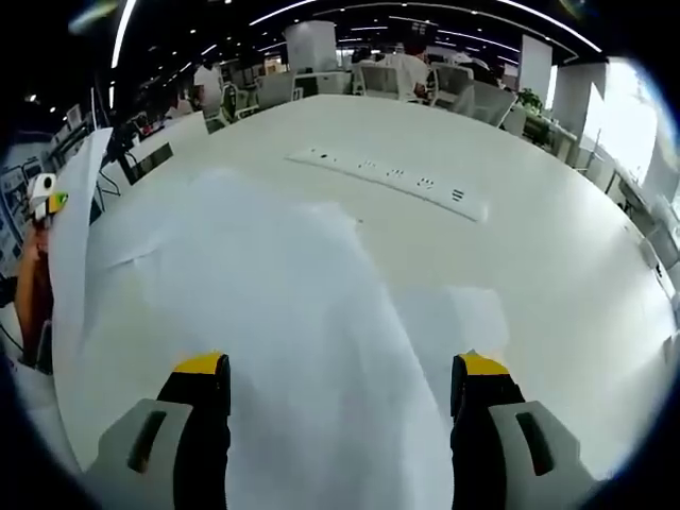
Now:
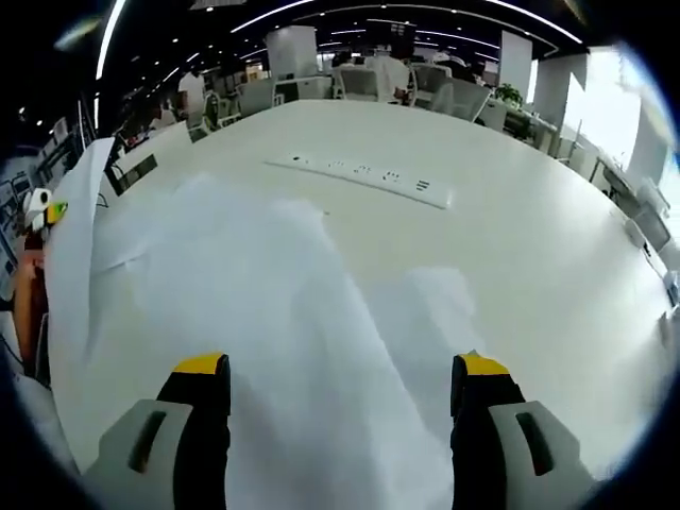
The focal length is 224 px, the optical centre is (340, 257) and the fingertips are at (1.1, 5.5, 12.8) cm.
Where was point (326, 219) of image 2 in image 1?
[360, 227]
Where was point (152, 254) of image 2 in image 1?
[164, 249]
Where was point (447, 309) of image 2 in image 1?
[480, 326]
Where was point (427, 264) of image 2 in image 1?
[461, 278]
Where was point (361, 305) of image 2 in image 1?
[395, 318]
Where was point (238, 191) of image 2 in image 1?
[259, 188]
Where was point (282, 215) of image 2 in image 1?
[307, 217]
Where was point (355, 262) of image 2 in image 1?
[388, 272]
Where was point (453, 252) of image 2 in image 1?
[487, 268]
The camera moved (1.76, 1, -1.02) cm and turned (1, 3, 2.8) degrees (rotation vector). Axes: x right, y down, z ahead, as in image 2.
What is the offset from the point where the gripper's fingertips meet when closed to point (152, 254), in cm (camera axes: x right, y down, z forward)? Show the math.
Match in image 1: (164, 249)
Lens distortion: too large to triangulate
Depth ≈ 20.9 cm
Right of the camera ≈ -23.7 cm
Down from the camera ≈ -0.4 cm
From the fingertips = (right, down, depth) − fingertips = (-23.7, -0.4, 20.9) − (1.1, 5.5, 12.8) = (-24.8, -5.9, 8.1) cm
Between the fingers? no
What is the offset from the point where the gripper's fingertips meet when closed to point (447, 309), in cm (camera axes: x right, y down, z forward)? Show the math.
Match in image 1: (480, 326)
Lens distortion: too large to triangulate
Depth ≈ 15.0 cm
Right of the camera ≈ 8.0 cm
Down from the camera ≈ 3.9 cm
From the fingertips = (right, down, depth) − fingertips = (8.0, 3.9, 15.0) − (1.1, 5.5, 12.8) = (6.9, -1.6, 2.2) cm
Between the fingers? no
